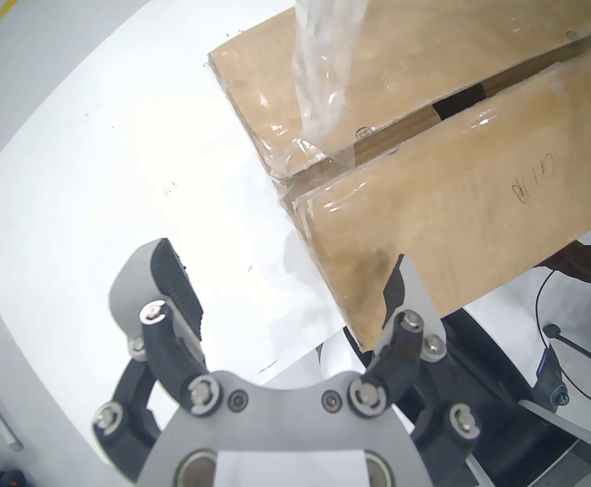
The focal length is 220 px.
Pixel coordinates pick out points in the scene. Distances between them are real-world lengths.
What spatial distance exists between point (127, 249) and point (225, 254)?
157 millimetres

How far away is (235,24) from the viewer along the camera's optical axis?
0.314 meters

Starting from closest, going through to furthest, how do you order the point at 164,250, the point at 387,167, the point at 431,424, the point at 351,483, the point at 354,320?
the point at 351,483, the point at 431,424, the point at 164,250, the point at 387,167, the point at 354,320

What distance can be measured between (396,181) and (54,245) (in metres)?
0.499

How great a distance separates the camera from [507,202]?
14.3cm

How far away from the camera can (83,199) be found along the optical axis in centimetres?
33.5

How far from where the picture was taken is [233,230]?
0.323 metres

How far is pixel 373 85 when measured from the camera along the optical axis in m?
0.143

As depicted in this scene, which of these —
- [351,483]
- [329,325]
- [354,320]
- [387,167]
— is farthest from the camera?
[329,325]

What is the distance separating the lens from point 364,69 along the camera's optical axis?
0.144 m

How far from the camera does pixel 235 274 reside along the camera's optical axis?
0.325 meters

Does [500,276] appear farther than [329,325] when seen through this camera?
No

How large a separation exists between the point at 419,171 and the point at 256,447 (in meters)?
0.157

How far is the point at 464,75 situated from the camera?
0.137 meters

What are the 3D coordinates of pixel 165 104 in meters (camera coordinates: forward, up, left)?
(0.324, 0.216, 0.186)

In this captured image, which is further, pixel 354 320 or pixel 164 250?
pixel 354 320

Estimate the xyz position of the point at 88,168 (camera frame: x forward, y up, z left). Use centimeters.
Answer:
(33.3, 12.3, 31.8)

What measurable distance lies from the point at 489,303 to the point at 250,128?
770mm

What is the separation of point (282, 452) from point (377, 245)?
0.124 m

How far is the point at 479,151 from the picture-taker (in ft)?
0.445

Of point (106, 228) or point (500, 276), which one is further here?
point (106, 228)

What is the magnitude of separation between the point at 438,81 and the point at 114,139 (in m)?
0.423

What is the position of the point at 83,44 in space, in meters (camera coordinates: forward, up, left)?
(0.331, 0.346, 0.351)
